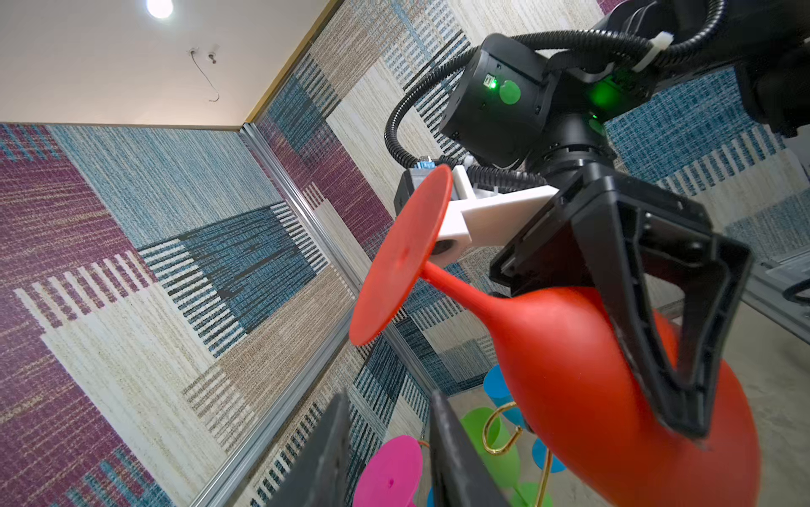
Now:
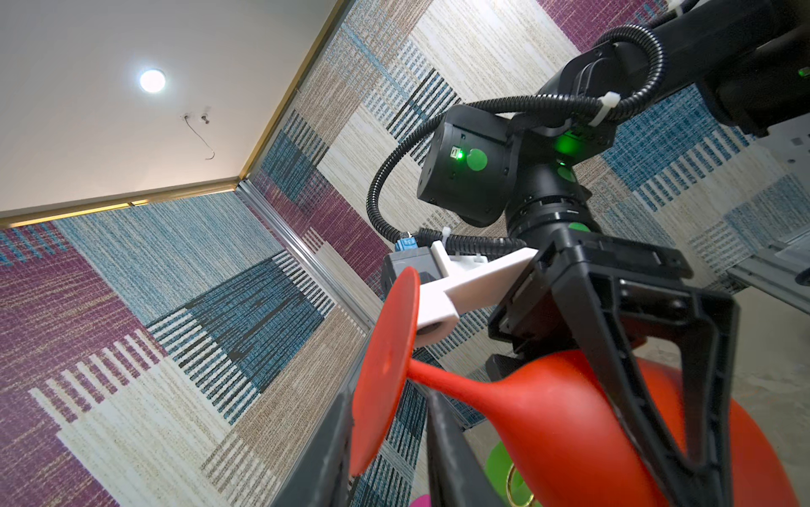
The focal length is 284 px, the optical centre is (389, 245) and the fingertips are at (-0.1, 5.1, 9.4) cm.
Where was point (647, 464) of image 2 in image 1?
[638, 378]
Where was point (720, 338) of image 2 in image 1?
[730, 282]
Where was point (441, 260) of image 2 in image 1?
[461, 183]
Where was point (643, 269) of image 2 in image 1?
[670, 208]
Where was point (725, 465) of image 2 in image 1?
[710, 390]
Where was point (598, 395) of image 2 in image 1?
[601, 320]
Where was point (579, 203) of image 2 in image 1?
[606, 156]
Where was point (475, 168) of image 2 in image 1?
[507, 101]
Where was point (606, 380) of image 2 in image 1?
[614, 303]
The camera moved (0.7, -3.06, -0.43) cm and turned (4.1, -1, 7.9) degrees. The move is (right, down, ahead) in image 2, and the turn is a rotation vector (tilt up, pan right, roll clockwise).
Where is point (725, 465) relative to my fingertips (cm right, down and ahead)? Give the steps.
In image 1: (710, 390)
Lens distortion: small
With the camera's turn undone = (710, 390) rotated by (-4.1, 1, -7.9) degrees = (753, 371)
Disparity in y = 371 - 465 = -94 px
Pixels from centre = 371 - 245 = 126 px
Depth = (focal length * move down - pixels from centre * move ahead) / disparity = (284 * (-3.06) - 126 * (-0.43)) / (-94) = (-869.04 - (-54.18)) / (-94) = -814.86 / (-94) = 8.7 cm
Right of the camera ~ 10.3 cm
Down from the camera ~ 6.3 cm
From the fingertips = (right, down, depth) - fingertips = (10.3, 6.3, 8.7) - (-0.1, 5.1, 9.4) = (10.4, 1.2, -0.7) cm
Between the fingers? no
